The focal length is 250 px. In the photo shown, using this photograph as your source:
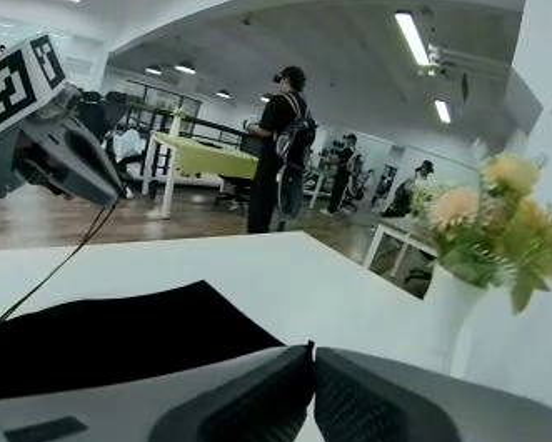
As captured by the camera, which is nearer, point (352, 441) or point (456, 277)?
point (352, 441)

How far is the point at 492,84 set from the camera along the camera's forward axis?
2.630 m

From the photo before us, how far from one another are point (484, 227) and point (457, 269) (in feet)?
0.150

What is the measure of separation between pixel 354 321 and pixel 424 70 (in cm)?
400.8

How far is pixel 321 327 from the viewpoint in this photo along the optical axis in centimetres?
39.9

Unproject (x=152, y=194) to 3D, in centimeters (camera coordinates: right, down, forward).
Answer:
(-145.9, -31.0, 288.5)

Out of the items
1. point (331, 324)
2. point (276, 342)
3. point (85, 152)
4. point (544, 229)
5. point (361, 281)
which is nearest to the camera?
point (544, 229)

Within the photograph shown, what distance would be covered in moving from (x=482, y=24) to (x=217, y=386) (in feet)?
11.841

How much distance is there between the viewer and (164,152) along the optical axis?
10.585 ft

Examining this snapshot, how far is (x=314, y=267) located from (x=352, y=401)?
549 millimetres

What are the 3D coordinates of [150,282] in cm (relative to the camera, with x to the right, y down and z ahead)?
(-20.8, 10.0, 39.9)

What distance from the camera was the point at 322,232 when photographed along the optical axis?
352.0 centimetres

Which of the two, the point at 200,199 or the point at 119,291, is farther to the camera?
the point at 200,199

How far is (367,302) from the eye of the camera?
51.0cm

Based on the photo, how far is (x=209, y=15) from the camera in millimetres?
2282

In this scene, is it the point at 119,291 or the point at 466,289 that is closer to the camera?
the point at 466,289

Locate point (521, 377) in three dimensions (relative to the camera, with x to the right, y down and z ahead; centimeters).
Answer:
(53.2, 36.1, 34.6)

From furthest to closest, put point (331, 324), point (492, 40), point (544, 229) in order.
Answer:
point (492, 40), point (331, 324), point (544, 229)

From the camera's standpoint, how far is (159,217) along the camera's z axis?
8.078 ft

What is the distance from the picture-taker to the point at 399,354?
0.737 ft

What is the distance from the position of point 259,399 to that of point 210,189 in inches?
158.10

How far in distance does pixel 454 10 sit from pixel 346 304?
3.355 meters

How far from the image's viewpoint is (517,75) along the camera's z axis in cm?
57.9
